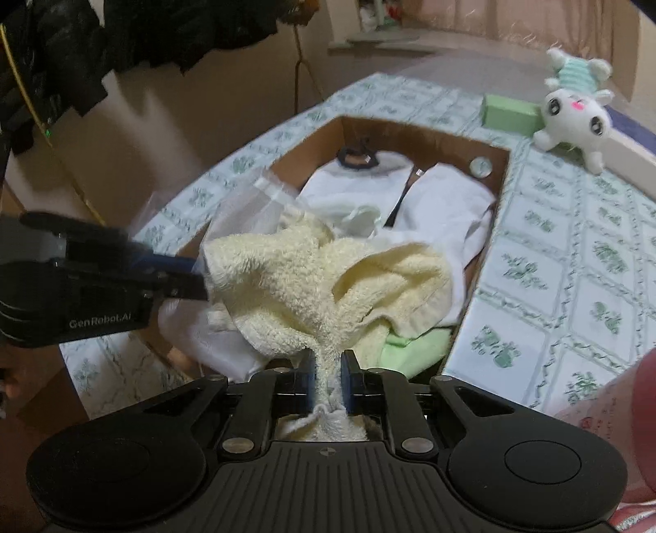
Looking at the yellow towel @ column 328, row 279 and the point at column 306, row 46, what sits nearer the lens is the yellow towel @ column 328, row 279.
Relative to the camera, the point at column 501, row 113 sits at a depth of 39.3 cm.
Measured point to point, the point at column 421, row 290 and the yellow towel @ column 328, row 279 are 6.1 cm apart.
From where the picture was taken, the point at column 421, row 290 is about 17.6 cm away.
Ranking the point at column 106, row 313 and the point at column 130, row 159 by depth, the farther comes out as the point at column 130, row 159.
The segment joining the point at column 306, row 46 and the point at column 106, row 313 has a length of 169.8 cm.
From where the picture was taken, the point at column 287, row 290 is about 14.4 cm away.
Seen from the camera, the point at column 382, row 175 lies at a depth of 32.1 cm.
